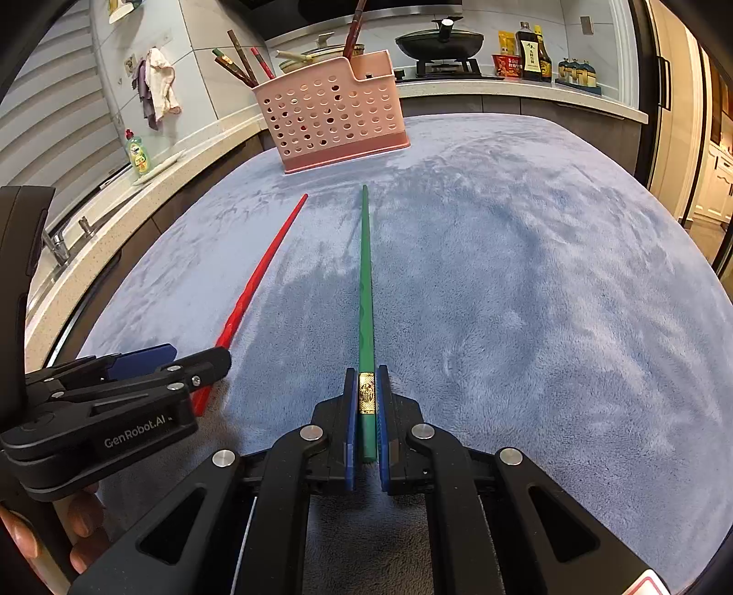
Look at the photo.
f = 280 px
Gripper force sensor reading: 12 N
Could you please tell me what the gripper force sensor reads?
12 N
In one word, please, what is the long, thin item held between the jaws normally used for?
Eating
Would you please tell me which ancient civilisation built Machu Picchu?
The Inca
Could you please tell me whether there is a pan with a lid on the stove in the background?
Yes, there is.
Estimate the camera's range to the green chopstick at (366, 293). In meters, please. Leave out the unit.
0.160
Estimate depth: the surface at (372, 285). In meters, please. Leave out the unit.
0.168
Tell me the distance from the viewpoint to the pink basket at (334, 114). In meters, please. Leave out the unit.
0.302
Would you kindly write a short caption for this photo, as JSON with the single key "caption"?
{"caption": "A gripper at work over a blue cloth-covered table in a kitchen"}
